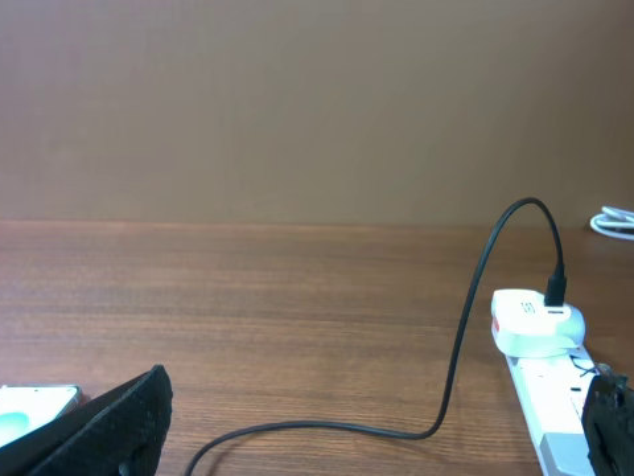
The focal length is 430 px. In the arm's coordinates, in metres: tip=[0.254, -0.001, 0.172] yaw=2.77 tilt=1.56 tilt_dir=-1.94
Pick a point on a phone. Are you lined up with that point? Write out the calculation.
Phone: pixel (17, 409)
Spot straight below the gripper: below the picture
Gap right in the picture ≈ -0.264 m
Gap up in the picture ≈ 0.155 m
Picture right, in the arm's axes = (cos(yaw), sin(yaw)) = (cos(2.77), sin(2.77)) = (-0.932, 0.363)
Picture up, in the arm's axes = (-sin(yaw), cos(yaw)) = (-0.363, -0.932)
Move = gap right × picture right + gap up × picture up = -0.264 × (-0.932, 0.363) + 0.155 × (-0.363, -0.932) = (0.190, -0.240) m
Target = tip + move = (0.254, -0.001) + (0.190, -0.240) = (0.444, -0.241) m
Distance to move = √(0.190² + (-0.240)²) = 0.306 m
Lined up (within 0.02 m)? 0.306 ≥ 0.02, so no
